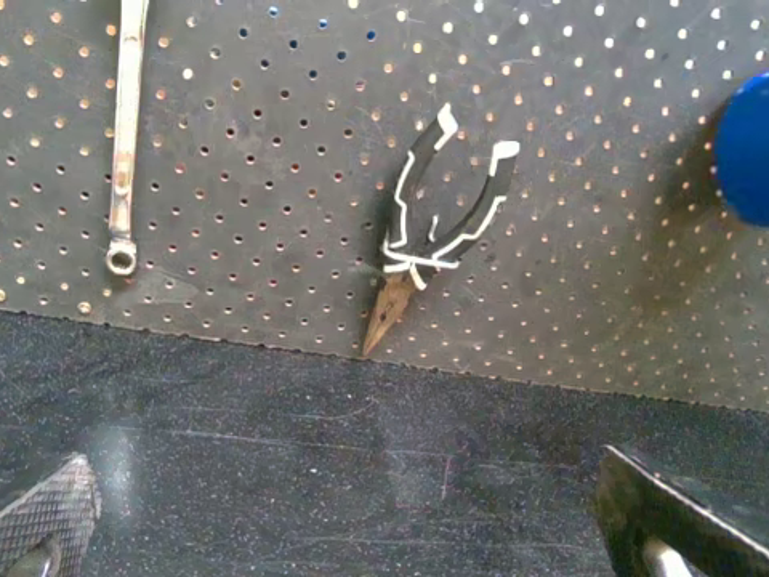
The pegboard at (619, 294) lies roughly 35.1 cm from the fingertips.
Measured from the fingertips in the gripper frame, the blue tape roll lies 23.6 cm to the right, 1.6 cm up and 24.8 cm forward.
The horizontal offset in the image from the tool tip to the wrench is 15.1 cm to the left.
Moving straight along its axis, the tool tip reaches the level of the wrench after 22.8 cm.
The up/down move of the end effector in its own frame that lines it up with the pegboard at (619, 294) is 9.7 cm down.
